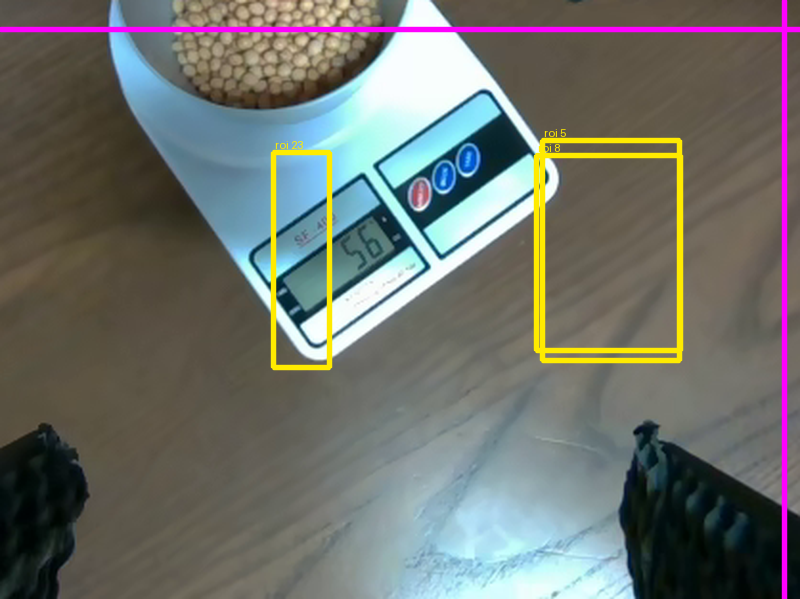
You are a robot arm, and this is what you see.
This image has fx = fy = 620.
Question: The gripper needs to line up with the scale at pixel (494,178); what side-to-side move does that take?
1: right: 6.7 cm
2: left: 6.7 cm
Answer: 1

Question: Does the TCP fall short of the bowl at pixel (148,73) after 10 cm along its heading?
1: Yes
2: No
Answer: 1

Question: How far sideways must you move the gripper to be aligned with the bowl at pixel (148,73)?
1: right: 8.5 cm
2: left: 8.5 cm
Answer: 2

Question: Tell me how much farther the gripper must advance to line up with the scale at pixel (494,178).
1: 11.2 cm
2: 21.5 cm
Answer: 2

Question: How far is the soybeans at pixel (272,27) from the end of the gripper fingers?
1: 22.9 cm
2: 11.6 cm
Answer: 1

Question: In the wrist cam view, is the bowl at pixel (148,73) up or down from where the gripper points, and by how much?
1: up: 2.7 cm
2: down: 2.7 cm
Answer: 1

